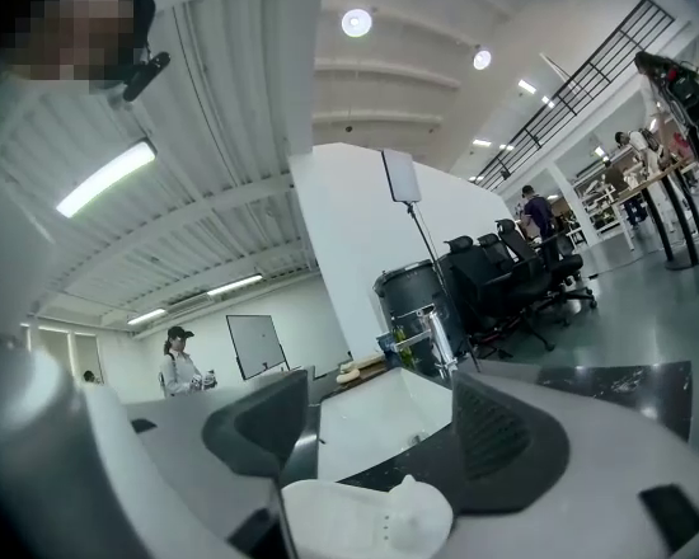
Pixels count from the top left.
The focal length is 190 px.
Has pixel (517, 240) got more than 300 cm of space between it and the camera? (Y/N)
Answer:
N
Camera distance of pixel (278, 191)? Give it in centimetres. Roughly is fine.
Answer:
217 cm
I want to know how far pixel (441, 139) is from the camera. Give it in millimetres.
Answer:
5791 mm
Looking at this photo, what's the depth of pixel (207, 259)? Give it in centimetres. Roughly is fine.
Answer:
329 cm
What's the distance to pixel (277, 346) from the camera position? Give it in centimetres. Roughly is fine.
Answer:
356 cm
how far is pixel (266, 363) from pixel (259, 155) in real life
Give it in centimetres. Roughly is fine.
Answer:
293 cm
